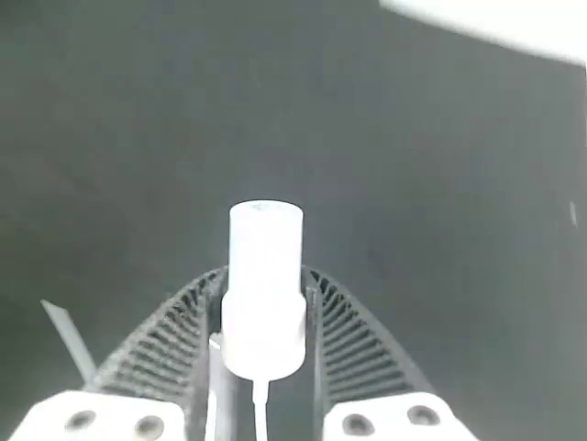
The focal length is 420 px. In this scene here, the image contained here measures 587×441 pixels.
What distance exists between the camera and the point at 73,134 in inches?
12.58

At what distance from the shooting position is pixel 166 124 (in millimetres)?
340

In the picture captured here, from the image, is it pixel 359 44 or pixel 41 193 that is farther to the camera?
pixel 359 44

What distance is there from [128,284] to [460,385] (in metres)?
0.29

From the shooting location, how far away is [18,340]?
286 millimetres

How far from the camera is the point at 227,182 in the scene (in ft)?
1.13

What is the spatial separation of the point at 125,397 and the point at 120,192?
0.27 meters

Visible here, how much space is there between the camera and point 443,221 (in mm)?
391

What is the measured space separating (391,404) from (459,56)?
0.41 meters

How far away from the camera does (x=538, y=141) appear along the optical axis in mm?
403

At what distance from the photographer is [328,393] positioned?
8.5 centimetres

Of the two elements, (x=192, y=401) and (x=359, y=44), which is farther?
(x=359, y=44)

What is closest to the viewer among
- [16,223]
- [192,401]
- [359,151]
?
[192,401]

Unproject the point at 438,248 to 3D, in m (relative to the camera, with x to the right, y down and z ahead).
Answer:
(0.140, 0.029, 0.387)

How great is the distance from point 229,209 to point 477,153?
242mm

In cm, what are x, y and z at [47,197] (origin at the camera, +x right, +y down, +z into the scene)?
(-17.7, -1.4, 30.7)

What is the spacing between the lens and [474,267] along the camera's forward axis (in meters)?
0.39

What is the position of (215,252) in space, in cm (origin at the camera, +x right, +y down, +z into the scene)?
(-5.8, 2.8, 33.3)

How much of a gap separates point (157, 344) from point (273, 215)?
45 millimetres

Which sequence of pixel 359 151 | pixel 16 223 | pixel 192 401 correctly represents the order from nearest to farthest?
pixel 192 401 → pixel 16 223 → pixel 359 151

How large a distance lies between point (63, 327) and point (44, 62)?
0.662 ft

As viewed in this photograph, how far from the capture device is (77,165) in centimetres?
31.6

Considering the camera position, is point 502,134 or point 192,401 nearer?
point 192,401
